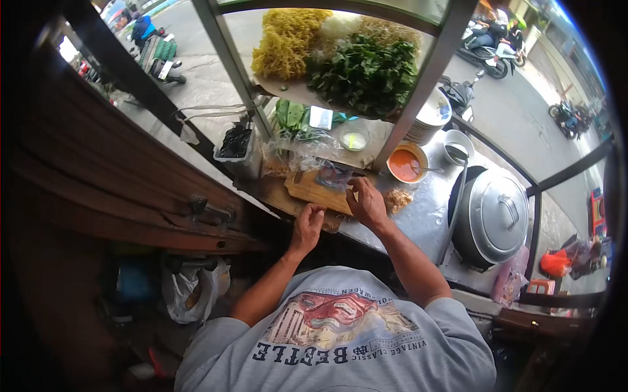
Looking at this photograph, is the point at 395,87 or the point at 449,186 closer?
the point at 395,87

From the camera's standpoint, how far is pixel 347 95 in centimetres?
37.2

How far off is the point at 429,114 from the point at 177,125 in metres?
0.709

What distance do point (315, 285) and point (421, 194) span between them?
47.2 cm

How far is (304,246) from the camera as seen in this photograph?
18.43 inches

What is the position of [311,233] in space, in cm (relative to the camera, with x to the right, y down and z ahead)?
(-0.2, 10.1, 47.2)

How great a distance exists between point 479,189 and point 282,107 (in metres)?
0.738

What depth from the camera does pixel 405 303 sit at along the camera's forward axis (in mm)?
338

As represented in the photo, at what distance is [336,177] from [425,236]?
14.20 inches

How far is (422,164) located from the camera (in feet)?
1.967

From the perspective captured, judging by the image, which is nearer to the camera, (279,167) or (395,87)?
(395,87)

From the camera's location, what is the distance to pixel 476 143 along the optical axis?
1936 mm

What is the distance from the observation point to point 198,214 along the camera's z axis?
34.5 centimetres

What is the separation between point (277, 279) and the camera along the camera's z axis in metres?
0.431

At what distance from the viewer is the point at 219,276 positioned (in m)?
0.564

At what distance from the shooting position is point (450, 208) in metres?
0.573

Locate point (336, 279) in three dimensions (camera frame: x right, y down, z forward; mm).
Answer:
(58, 210, 444)

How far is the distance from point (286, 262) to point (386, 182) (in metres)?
0.448

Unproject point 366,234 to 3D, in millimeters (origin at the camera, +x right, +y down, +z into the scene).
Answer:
(171, 136, 608)

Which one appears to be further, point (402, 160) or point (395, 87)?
point (402, 160)

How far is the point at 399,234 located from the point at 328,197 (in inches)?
10.15
